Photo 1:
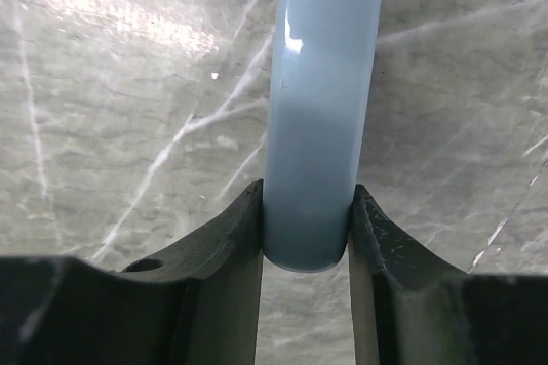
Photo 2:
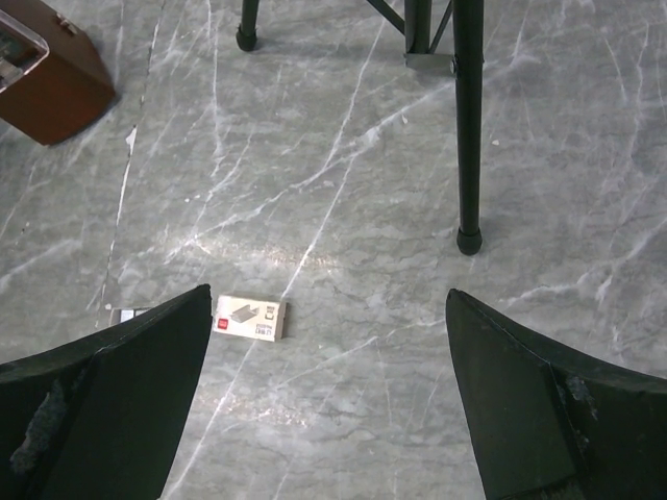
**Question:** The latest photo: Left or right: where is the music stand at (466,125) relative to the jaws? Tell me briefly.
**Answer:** Easy: right.

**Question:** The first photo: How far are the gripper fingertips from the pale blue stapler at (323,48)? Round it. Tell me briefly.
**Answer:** Something like 2 inches.

